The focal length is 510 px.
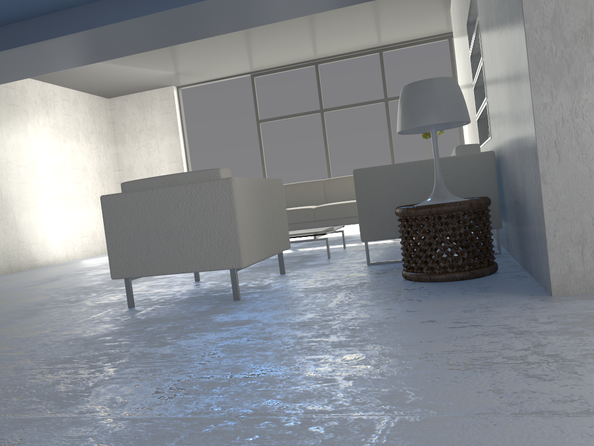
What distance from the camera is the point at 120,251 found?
2631 mm

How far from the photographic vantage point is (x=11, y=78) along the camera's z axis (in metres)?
0.91

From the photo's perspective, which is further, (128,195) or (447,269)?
(128,195)

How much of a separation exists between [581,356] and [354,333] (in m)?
0.66

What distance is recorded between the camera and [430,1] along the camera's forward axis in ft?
19.1

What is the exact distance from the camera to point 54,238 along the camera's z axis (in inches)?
275

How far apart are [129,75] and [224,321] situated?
6.16 meters

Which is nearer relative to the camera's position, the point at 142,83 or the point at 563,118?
the point at 563,118

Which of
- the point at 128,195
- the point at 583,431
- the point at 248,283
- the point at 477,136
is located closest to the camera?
the point at 583,431

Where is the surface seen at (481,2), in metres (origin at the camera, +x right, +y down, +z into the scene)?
(1.05, -1.26, 2.93)

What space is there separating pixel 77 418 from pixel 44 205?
638 centimetres

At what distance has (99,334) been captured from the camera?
2096 millimetres

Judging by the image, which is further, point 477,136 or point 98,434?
point 477,136

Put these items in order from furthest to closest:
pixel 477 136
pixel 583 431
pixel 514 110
pixel 477 136, pixel 514 110, pixel 583 431

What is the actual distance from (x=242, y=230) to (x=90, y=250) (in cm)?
589

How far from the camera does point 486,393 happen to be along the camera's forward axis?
1063mm

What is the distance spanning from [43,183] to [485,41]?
5978 mm

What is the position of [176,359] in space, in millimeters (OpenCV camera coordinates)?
(-376, 423, 1600)

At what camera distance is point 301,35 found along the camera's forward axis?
6437 millimetres

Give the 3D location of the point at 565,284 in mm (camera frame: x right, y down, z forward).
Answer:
(941, 216, 1800)

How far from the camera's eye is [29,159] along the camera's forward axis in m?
6.70

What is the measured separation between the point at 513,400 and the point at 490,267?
1418 millimetres

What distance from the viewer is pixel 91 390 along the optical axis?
54.9 inches
